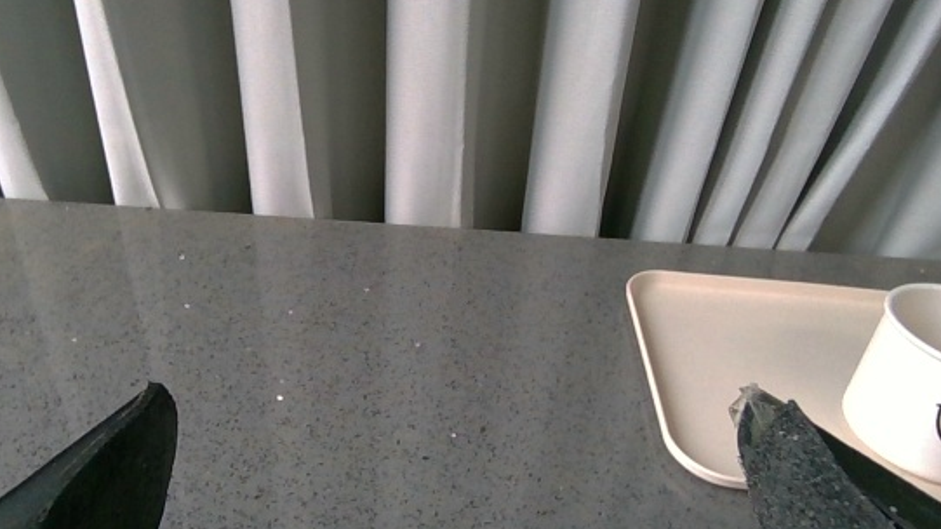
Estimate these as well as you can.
(1) the mug at 894,402 less than 700 mm from the end effector fingertips
Solution: yes
